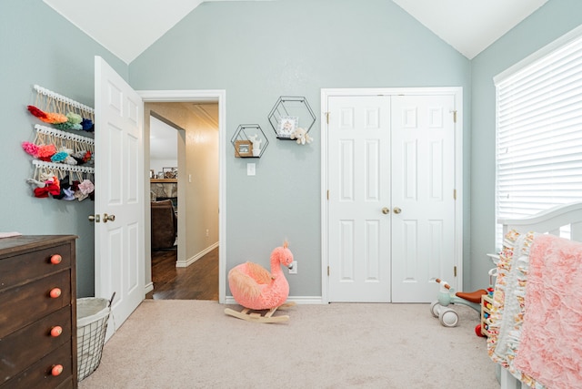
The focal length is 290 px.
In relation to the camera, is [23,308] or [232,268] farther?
[232,268]

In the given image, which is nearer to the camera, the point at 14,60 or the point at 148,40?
the point at 14,60

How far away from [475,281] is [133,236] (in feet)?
10.2

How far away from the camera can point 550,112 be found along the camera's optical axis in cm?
190

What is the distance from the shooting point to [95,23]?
225cm

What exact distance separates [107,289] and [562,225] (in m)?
2.60

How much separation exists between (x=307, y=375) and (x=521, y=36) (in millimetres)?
2742

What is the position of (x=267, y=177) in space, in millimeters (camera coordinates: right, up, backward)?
(-218, 163, -2760)

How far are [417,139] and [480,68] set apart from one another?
0.80 m

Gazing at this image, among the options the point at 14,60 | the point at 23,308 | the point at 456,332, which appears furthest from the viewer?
the point at 456,332

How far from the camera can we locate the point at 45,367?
4.09 ft

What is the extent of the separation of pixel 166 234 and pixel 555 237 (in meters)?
5.28

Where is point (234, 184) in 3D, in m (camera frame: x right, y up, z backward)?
(-0.54, 0.09, -2.76)

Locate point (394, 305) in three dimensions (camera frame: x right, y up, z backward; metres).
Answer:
(0.95, -1.02, -2.71)

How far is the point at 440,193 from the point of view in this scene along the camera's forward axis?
2756 millimetres

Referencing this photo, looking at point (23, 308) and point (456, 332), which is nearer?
point (23, 308)

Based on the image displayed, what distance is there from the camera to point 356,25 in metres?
2.72

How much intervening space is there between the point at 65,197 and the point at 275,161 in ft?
5.29

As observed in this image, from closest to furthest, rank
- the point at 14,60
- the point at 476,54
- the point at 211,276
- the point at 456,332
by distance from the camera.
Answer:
the point at 14,60 → the point at 456,332 → the point at 476,54 → the point at 211,276

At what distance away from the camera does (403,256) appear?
2.76m

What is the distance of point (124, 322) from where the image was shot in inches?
92.7

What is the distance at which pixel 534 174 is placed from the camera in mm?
2039

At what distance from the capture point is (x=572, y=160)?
5.71 ft
